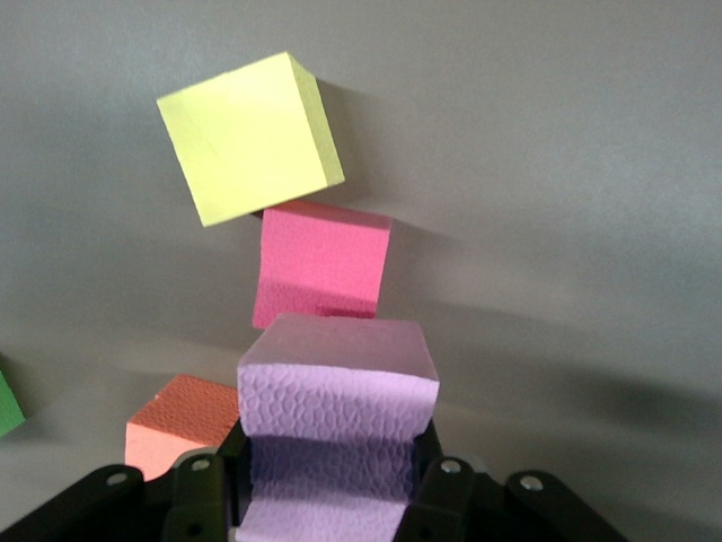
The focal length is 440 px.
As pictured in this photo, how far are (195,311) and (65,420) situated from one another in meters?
0.139

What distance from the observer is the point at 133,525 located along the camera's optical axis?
0.102m

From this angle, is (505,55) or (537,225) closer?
(505,55)

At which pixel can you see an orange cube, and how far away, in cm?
[182, 420], 25.5 cm

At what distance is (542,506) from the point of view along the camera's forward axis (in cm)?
9.8

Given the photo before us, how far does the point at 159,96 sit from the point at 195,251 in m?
0.092

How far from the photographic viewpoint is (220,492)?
0.100 m

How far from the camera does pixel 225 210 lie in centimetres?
20.5

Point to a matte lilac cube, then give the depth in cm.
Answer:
(336, 429), 13.1 cm

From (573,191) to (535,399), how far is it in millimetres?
132

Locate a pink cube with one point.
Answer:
(323,267)

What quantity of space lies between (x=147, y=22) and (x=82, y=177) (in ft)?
0.328

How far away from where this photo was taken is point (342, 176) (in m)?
0.246

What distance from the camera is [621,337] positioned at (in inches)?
10.40

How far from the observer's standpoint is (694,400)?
27.1 centimetres

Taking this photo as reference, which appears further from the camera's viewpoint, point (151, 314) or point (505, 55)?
point (151, 314)

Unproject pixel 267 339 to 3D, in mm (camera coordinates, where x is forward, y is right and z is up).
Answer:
(149, -33, -22)

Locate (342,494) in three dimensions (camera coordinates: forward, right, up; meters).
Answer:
(0.135, -0.007, -0.068)

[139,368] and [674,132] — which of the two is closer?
[674,132]

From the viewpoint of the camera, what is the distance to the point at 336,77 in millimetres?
240
